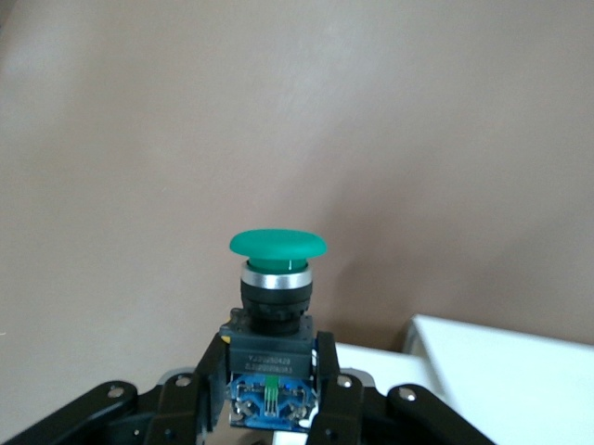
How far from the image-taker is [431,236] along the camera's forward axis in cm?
41.2

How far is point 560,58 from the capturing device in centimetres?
35.5

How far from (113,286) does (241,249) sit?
39.0 centimetres

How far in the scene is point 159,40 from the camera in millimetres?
382

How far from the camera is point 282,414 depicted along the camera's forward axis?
138 mm

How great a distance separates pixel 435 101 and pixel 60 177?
17.33 inches

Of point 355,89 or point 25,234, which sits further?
point 25,234

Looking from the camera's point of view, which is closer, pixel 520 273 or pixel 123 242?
pixel 520 273

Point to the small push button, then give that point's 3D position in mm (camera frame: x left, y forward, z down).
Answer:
(276, 306), at (9, 138, 32)

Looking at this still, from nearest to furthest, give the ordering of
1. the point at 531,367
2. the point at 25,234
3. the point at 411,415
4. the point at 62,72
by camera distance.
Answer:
the point at 411,415 → the point at 531,367 → the point at 62,72 → the point at 25,234

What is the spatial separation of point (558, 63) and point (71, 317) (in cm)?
64.4

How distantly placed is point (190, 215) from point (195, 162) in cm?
6.3

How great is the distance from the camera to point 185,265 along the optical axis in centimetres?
44.5

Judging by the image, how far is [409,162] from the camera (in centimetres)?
39.3

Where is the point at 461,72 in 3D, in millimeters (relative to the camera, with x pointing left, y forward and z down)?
(-167, 366, -156)

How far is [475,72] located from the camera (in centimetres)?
36.5

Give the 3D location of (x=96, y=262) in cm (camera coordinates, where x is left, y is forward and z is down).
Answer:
(25.9, 45.4, 5.0)

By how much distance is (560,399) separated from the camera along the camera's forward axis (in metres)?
0.315
